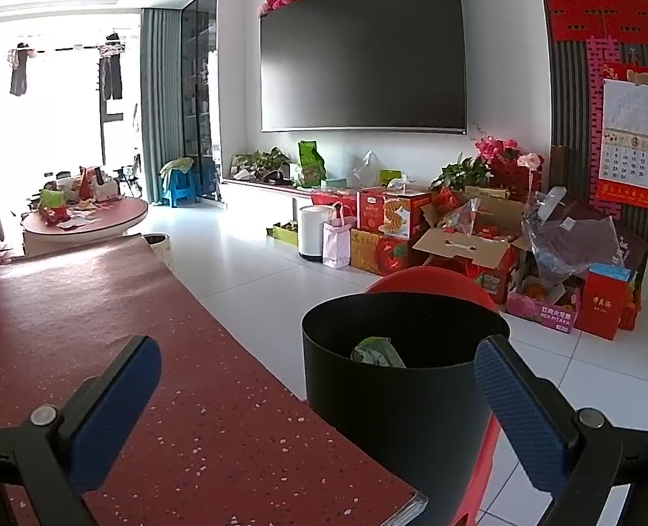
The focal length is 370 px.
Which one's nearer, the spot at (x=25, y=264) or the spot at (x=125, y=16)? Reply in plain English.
For the spot at (x=25, y=264) versus the spot at (x=125, y=16), closer to the camera is the spot at (x=25, y=264).
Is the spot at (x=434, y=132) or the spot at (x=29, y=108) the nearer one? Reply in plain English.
Between the spot at (x=434, y=132) and the spot at (x=29, y=108), the one that comes first in depth is the spot at (x=434, y=132).
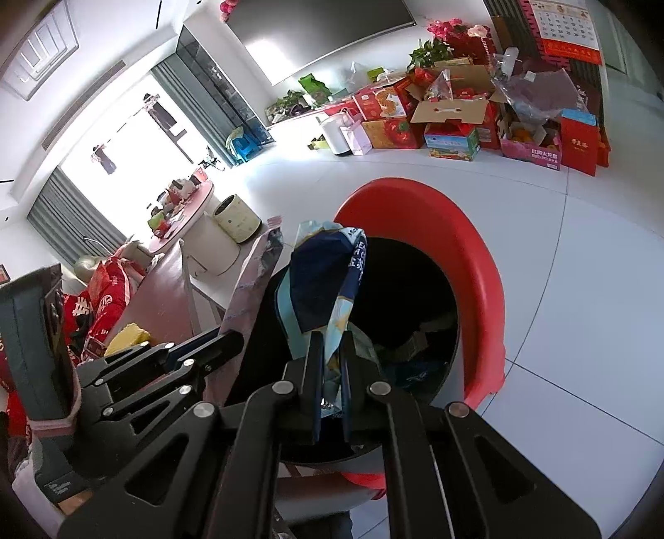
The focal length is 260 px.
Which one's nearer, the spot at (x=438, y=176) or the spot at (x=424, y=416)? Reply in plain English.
For the spot at (x=438, y=176) versus the spot at (x=424, y=416), closer to the camera is the spot at (x=424, y=416).
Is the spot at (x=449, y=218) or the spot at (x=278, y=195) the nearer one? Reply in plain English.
Between the spot at (x=449, y=218) and the spot at (x=278, y=195), the one that comes first in depth is the spot at (x=449, y=218).
